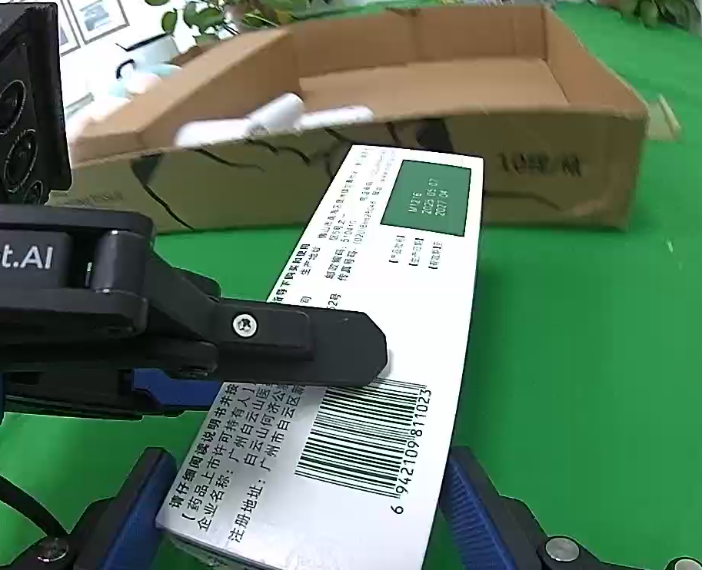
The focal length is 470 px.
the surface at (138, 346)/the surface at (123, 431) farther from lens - The surface at (123, 431)
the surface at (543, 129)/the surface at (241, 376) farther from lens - The surface at (543, 129)
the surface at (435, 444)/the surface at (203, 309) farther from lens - The surface at (435, 444)
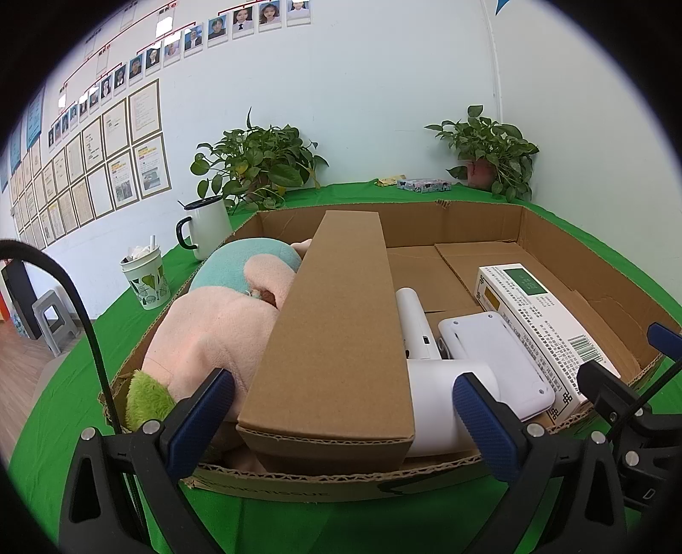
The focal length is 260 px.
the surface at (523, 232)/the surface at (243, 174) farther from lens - The surface at (243, 174)
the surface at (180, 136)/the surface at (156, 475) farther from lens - The surface at (180, 136)
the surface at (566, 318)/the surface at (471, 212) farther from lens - The surface at (471, 212)
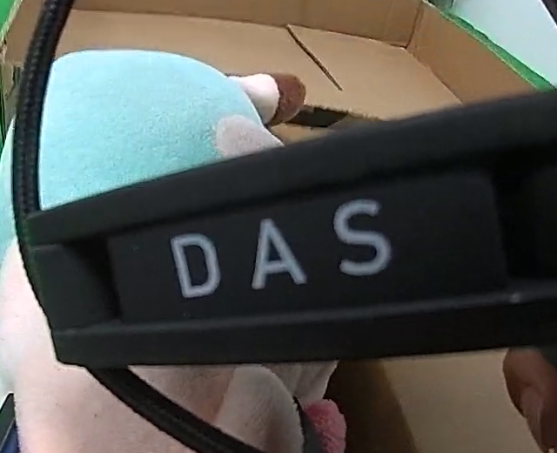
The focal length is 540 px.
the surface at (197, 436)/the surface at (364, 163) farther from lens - The surface at (197, 436)
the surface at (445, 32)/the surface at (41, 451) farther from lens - The surface at (445, 32)
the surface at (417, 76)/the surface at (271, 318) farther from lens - The surface at (417, 76)
